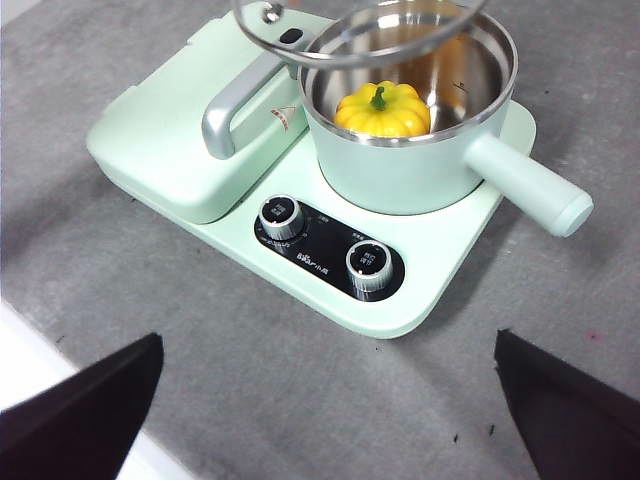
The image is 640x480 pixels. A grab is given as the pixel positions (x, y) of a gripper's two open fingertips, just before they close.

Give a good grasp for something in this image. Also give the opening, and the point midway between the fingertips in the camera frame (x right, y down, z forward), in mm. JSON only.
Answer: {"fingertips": [[256, 209], [311, 235]], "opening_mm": 56, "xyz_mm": [-37, -13, 366]}

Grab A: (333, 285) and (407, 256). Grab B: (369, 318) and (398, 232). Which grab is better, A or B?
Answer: A

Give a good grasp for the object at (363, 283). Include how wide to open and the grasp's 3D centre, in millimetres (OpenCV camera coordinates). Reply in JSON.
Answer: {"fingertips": [[334, 275], [405, 266]], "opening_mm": 53, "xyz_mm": [31, 24, 332]}

